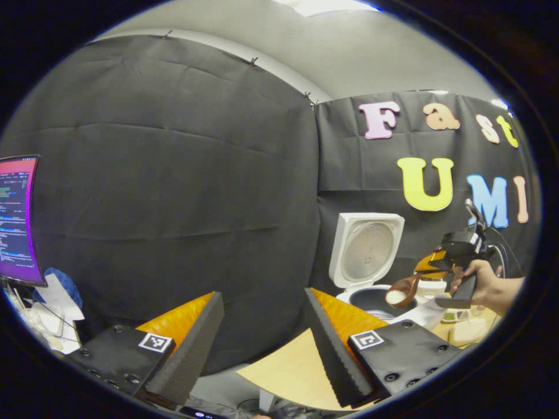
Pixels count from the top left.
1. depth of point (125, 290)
Approx. 15.1 inches.
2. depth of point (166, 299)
Approx. 19.4 inches.
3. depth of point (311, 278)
Approx. 45.5 inches.
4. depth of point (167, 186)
Approx. 20.4 inches.
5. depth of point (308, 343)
Approx. 13.8 inches.
